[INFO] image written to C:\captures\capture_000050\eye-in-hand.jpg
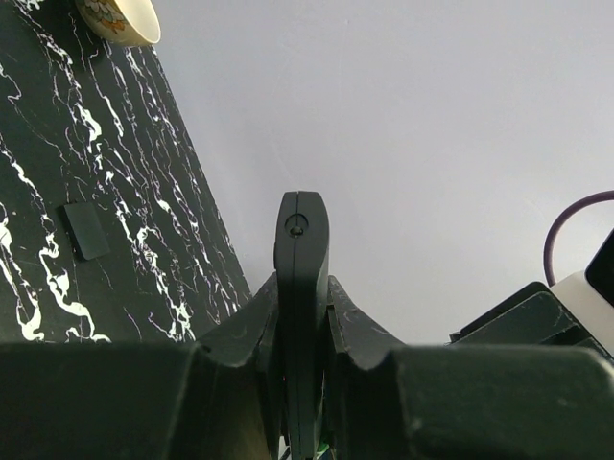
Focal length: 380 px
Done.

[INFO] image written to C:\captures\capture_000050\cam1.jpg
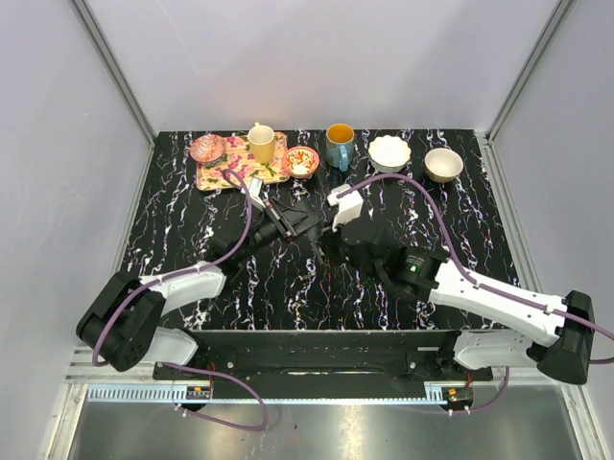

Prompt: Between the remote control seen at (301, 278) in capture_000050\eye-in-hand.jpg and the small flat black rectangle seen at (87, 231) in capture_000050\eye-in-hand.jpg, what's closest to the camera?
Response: The remote control

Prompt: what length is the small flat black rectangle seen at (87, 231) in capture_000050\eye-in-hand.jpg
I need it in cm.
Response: Roughly 5.6 cm

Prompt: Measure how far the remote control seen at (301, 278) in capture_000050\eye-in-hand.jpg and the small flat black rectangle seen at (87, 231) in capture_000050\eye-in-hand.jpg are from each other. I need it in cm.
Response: Roughly 35.4 cm

